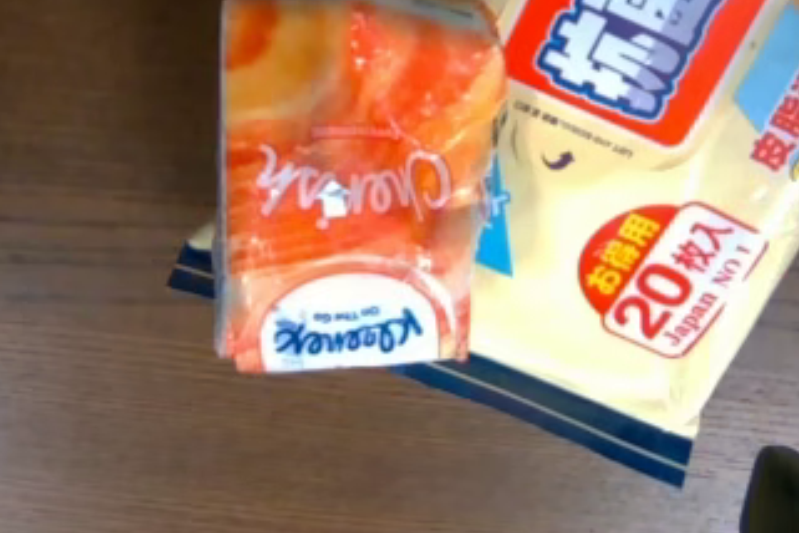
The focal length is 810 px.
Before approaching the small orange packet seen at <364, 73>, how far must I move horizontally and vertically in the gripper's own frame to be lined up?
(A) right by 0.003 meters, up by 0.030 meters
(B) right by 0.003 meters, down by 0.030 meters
A
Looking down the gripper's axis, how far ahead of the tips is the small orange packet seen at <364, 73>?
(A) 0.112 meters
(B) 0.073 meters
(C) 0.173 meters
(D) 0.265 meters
B
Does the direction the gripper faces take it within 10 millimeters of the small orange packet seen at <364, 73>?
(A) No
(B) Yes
A
